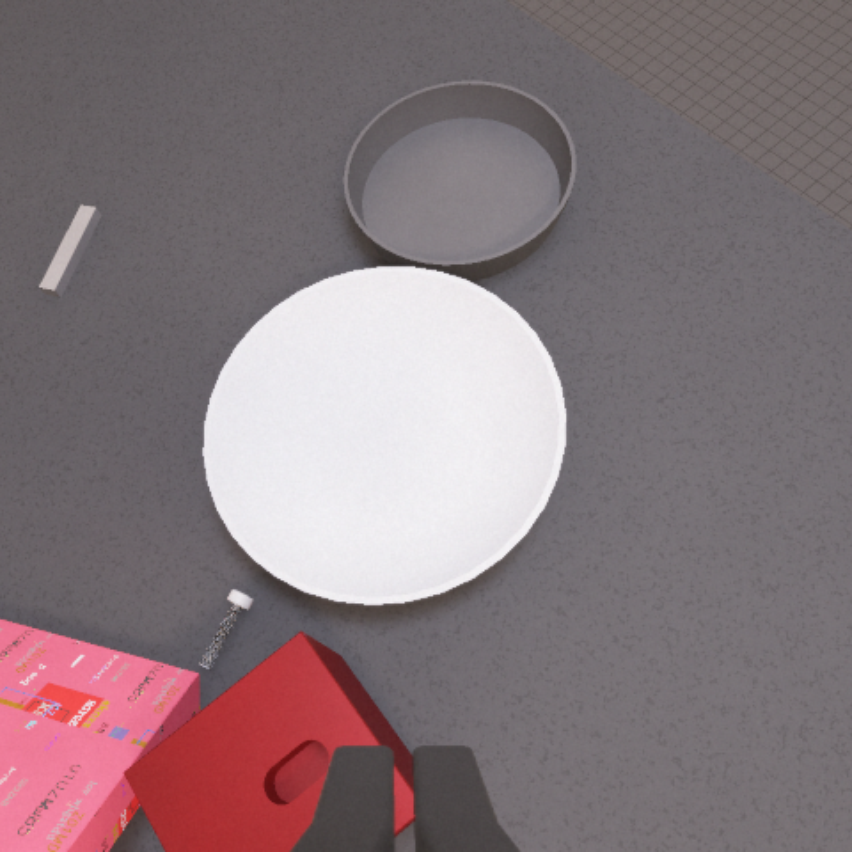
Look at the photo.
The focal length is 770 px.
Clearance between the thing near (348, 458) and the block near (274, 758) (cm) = 2
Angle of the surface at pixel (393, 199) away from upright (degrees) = 90
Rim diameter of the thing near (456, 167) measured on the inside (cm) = 12
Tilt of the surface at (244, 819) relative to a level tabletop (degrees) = 0
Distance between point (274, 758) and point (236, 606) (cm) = 10
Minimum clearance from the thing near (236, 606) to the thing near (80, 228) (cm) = 21
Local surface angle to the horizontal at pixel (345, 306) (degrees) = 46
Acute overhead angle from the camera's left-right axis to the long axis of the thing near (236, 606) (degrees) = 65
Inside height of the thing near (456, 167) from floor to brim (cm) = 2
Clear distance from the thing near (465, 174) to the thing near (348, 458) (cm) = 1
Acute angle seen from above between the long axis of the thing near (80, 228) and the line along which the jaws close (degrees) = 73
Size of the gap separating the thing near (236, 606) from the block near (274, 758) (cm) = 3
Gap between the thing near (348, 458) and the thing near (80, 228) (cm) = 14
